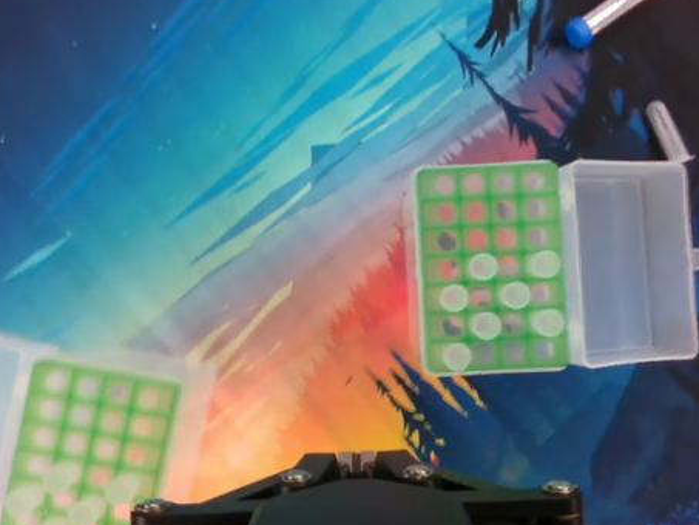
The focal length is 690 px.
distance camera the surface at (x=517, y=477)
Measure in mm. 542 millimeters
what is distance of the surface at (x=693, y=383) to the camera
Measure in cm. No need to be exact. 55 centimeters
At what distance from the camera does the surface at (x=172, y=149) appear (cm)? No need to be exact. 55 centimeters
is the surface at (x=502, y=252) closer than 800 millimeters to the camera Yes
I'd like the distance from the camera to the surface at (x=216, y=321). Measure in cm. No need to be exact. 55 centimeters
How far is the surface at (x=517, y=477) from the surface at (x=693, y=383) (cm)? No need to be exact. 16 centimeters
